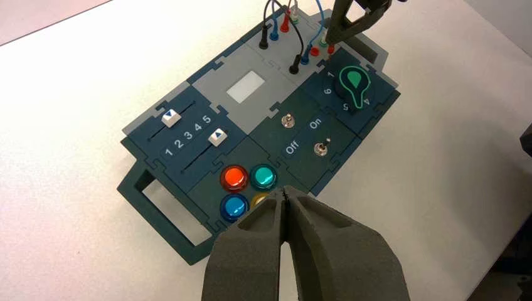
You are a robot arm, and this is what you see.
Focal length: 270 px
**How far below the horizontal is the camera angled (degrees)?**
69

